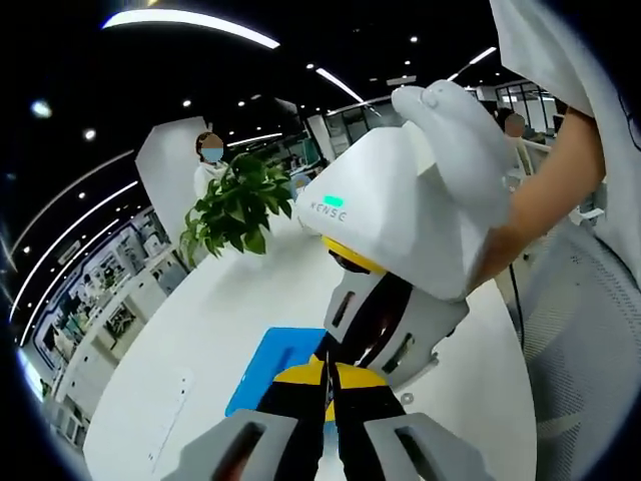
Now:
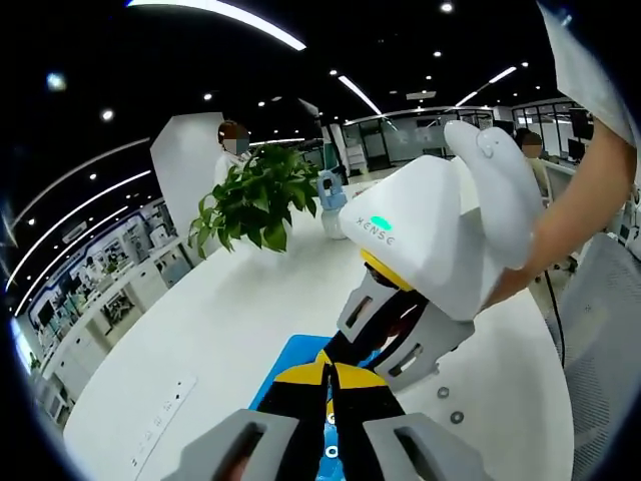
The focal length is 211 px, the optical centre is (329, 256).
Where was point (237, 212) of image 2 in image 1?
[219, 223]
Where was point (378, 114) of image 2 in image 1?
[359, 102]
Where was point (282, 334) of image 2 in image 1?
[266, 328]
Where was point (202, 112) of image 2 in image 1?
[183, 119]
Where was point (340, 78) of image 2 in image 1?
[317, 71]
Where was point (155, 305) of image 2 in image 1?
[155, 314]
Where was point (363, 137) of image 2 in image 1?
[346, 126]
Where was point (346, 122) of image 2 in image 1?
[328, 113]
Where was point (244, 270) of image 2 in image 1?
[233, 272]
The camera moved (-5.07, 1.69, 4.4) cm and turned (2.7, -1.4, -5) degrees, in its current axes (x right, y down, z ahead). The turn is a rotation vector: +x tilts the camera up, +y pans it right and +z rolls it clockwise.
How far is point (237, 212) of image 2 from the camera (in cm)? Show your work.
Same point in image 1: (219, 223)
Lens distortion: too large to triangulate
Depth by eye ≈ 47.1 cm
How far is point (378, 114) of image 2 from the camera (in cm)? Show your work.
Same point in image 1: (359, 102)
Lens distortion: too large to triangulate
Depth by eye ≈ 471.3 cm
